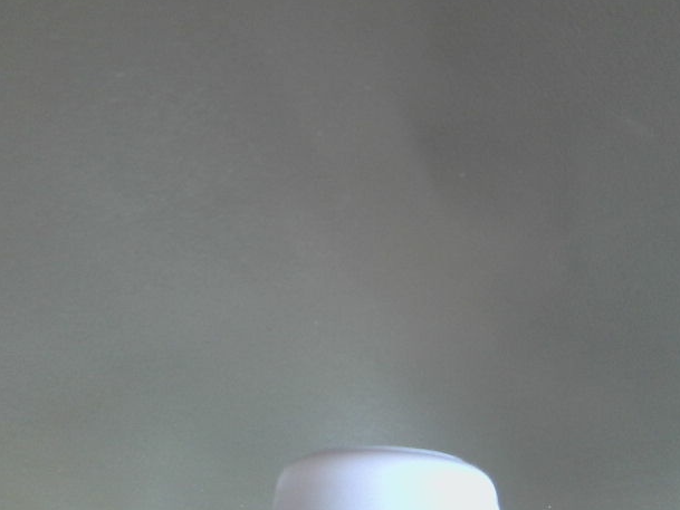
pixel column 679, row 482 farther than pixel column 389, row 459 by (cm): 25.3
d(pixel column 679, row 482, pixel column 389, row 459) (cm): 36.2
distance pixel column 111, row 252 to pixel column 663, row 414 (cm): 28.1
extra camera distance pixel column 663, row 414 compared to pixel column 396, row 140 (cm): 13.9
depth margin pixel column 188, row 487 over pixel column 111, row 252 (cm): 24.4
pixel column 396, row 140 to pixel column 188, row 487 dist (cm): 38.7
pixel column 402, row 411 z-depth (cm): 28.2
